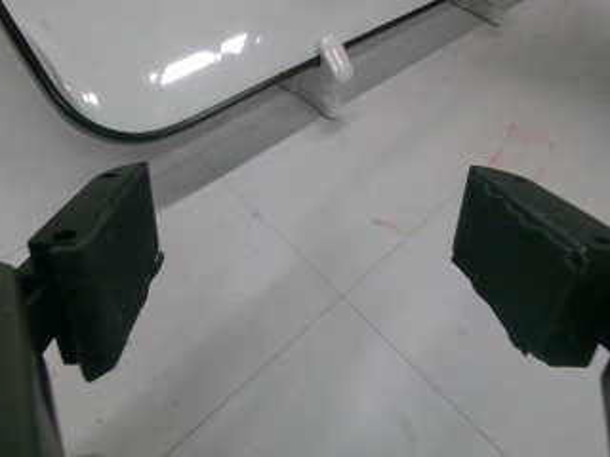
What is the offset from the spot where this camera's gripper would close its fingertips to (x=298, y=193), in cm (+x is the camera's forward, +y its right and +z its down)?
(7.8, -0.2, -1.1)

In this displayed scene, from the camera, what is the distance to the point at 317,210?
183 mm

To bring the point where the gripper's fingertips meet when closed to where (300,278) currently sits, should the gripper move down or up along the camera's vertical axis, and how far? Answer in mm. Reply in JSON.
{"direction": "down", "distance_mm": 24}

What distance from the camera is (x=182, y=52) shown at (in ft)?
0.508

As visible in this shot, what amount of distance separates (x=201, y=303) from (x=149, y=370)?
28mm

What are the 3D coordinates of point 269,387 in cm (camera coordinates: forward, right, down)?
(13.7, -1.2, 5.3)

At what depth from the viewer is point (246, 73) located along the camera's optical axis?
17.0 centimetres

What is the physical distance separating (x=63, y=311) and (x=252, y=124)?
15.0 centimetres

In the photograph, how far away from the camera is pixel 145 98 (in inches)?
5.80

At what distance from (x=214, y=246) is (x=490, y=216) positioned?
0.104m

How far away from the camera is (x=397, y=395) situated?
144 mm

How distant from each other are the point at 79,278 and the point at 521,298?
8.5 cm

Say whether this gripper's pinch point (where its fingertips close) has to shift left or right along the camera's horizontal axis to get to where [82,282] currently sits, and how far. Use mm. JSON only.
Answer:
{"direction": "left", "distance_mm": 37}

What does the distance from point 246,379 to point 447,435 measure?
0.226 ft

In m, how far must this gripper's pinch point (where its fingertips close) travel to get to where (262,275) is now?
0.059

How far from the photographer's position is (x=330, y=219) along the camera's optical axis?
7.14 inches

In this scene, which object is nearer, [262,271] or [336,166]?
[262,271]

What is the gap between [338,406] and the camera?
0.138 meters

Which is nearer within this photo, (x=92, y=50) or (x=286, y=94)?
(x=92, y=50)

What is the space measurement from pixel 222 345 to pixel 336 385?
4.2cm

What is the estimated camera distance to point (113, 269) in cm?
7.9

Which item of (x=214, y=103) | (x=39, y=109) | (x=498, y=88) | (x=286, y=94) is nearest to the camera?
(x=214, y=103)

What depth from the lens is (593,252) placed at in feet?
0.238

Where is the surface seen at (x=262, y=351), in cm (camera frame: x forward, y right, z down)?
(14.4, -1.5, 4.3)

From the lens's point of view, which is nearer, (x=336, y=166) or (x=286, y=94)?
(x=336, y=166)

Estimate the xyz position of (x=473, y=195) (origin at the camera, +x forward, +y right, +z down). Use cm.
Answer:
(9.9, 3.9, -0.8)

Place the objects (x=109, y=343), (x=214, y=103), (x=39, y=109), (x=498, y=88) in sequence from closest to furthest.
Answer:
1. (x=109, y=343)
2. (x=214, y=103)
3. (x=39, y=109)
4. (x=498, y=88)
